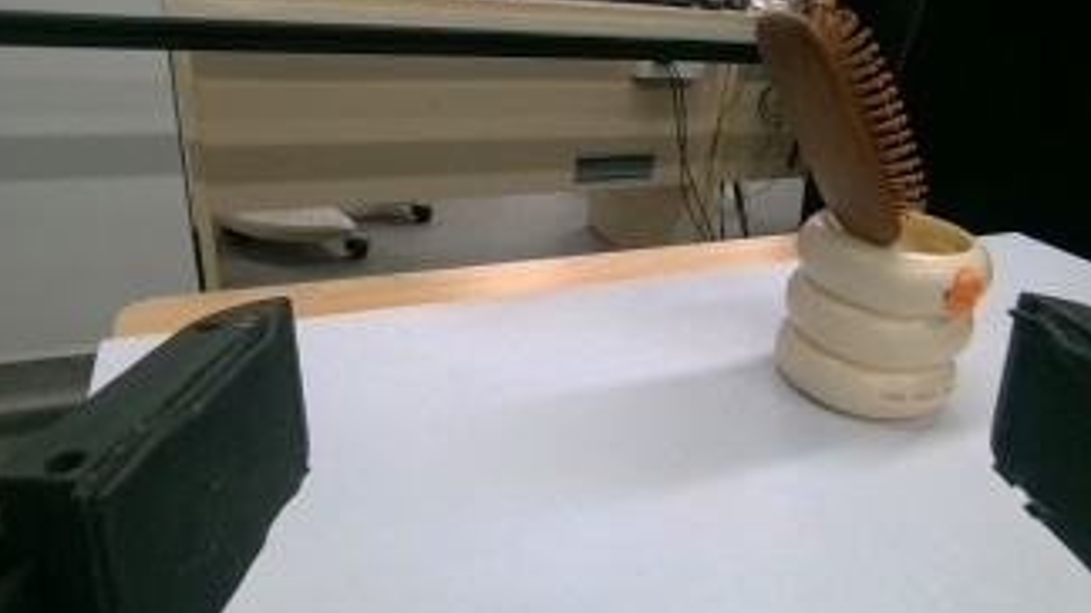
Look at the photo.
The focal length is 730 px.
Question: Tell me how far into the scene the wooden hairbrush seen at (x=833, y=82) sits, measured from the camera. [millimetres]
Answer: 326 millimetres

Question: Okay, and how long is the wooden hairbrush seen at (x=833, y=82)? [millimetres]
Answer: 122 millimetres

